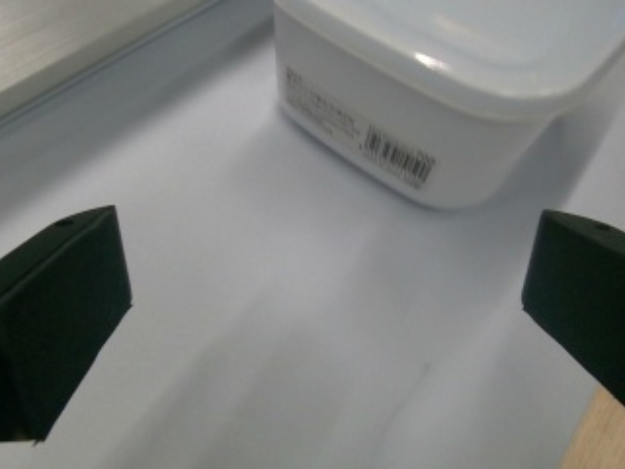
> Give an estimate of the distance between the barcode label at column 395, row 155 and the container at column 458, row 88. (Unit: centimetres)
4.0 centimetres
> Which is farther away in this picture, the barcode label at column 395, row 155 or the point at column 211, row 32?
the point at column 211, row 32
> is the point at column 90, row 20 nearer to camera compared to the container at column 458, row 88
Write 1 for yes and 0 for no.
0
> The point at column 307, row 301 is less than 12 centimetres from camera, true? Write 1 for yes and 0 for no.
0
> how far is it the point at column 307, row 301 to the point at column 211, row 32
(Unit: centimetres)
15.7 centimetres
